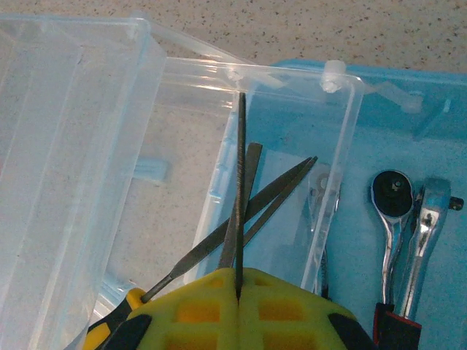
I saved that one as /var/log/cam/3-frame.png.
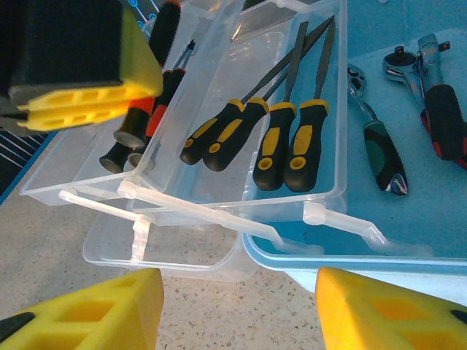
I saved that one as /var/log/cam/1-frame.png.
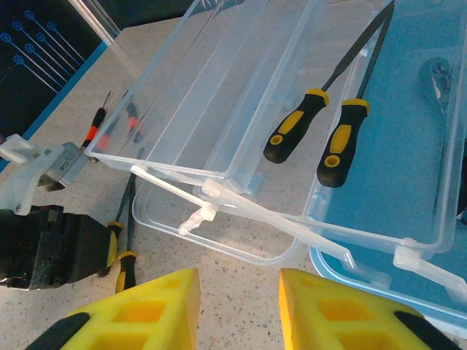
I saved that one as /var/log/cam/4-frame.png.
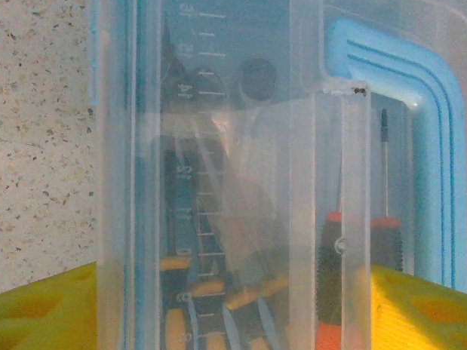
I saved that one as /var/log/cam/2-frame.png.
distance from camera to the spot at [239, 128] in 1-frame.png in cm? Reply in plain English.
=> Estimated at 19.1 centimeters.
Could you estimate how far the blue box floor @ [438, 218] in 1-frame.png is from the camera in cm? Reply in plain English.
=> Approximately 17.8 centimeters.
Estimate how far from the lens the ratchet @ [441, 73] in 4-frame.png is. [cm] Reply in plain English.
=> Around 24.1 centimeters.
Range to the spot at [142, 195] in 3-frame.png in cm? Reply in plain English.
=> It's 25.7 centimeters away.
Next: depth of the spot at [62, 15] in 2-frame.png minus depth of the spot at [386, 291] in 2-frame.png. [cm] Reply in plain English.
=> Roughly 10.8 centimeters.
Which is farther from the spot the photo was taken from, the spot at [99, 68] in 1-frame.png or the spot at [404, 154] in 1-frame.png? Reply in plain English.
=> I think the spot at [404, 154] in 1-frame.png.
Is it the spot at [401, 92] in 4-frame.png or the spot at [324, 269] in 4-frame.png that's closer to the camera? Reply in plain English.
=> That's the spot at [324, 269] in 4-frame.png.
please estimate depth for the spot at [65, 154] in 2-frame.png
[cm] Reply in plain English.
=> It's 17.9 centimeters away.
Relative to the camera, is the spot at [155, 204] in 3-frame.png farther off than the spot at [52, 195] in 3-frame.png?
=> yes
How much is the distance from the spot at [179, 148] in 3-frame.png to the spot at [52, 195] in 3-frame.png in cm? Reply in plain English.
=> approx 11.9 centimeters
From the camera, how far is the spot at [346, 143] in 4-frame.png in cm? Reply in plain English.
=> It's about 16.5 centimeters away.
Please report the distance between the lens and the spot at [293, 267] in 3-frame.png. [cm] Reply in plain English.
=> Maybe 20.5 centimeters.
